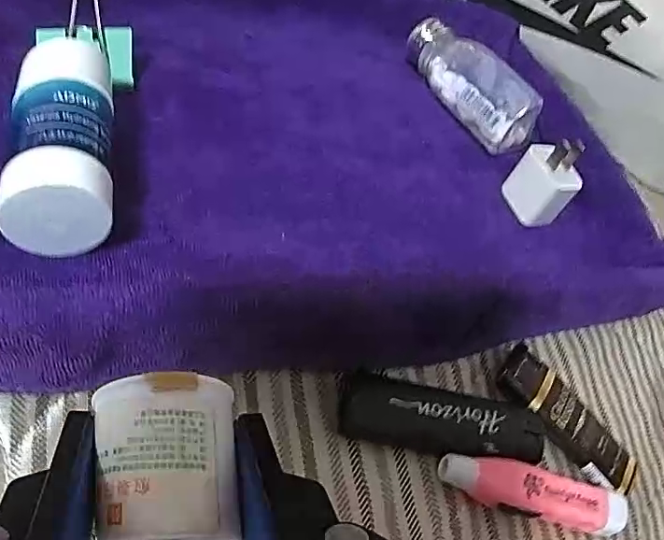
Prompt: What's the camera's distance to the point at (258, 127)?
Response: around 0.236 meters

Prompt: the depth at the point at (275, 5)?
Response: around 0.287 meters

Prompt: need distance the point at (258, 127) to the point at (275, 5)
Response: around 0.097 meters

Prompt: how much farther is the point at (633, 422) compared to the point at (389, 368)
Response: around 0.039 meters

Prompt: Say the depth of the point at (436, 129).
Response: around 0.286 meters

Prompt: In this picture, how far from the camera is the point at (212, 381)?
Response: around 0.104 meters

